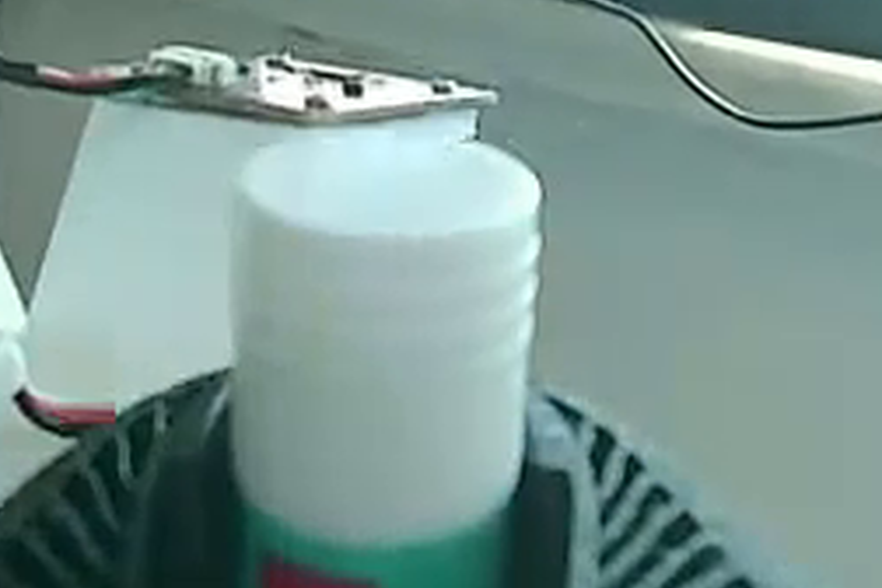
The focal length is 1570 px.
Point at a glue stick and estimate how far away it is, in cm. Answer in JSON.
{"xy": [383, 257], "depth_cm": 10.4}
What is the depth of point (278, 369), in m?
0.110
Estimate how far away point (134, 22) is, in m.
0.700
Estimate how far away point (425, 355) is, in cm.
10.7
